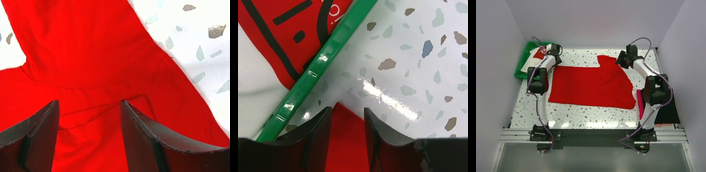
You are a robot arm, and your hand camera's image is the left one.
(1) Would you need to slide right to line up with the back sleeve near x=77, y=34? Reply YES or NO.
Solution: NO
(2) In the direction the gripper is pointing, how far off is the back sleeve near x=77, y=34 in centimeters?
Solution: 11.7
